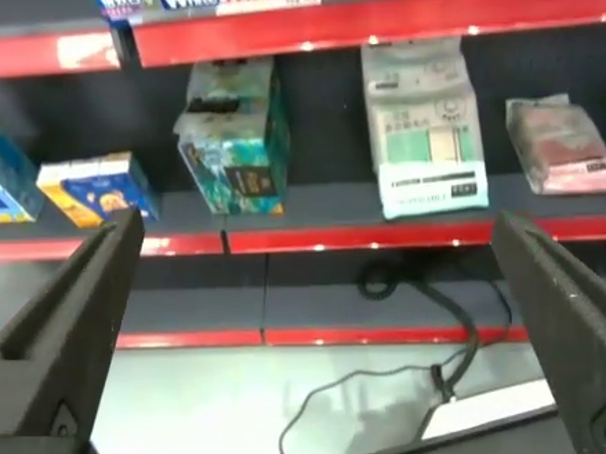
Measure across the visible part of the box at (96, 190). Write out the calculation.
Physical size: about 16.2 cm
Endpoints: (47, 197), (147, 184)
Size in pixels = sqrt((147 - 47)^2 + (197 - 184)^2) = 101 px
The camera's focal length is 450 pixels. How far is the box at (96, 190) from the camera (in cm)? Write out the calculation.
Distance from the camera = focal length * physical size / size in pixels = 450 * 16.2 / 101 = 72.2 cm
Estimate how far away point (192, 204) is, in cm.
82.1
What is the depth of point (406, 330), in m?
1.04
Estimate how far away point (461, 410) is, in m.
0.86
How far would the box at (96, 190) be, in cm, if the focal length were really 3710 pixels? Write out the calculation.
Distance from the camera = focal length * physical size / size in pixels = 3710 * 16.2 / 101 = 595.1 cm
